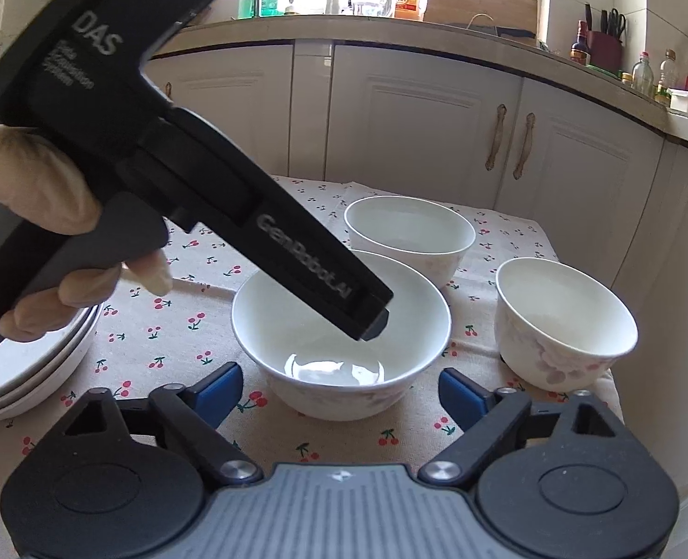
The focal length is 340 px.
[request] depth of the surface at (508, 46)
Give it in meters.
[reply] 0.467 m
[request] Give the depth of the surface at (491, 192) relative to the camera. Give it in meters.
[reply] 0.675 m
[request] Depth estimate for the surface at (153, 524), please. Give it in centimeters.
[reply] 3.7 cm
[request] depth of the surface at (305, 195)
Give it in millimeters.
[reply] 454 mm
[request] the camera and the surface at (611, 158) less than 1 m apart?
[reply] Yes
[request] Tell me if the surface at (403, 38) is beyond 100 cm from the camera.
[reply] No
